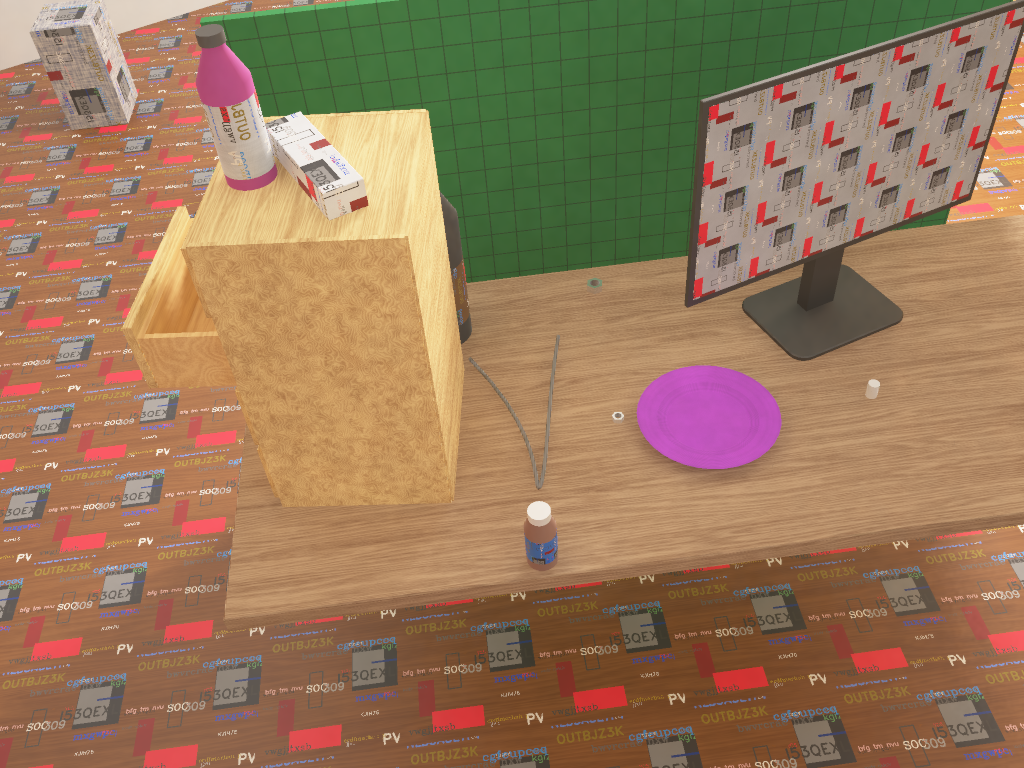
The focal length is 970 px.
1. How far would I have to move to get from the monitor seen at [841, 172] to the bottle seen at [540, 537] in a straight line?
~0.69 m
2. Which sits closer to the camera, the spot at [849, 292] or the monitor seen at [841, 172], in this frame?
the monitor seen at [841, 172]
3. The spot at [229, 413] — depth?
~2.52 m
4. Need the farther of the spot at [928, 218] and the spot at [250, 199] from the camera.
the spot at [928, 218]
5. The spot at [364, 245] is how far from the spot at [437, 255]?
~0.24 m
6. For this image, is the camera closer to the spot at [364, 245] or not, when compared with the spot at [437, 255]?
yep
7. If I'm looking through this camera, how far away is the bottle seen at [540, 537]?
~1.24 m
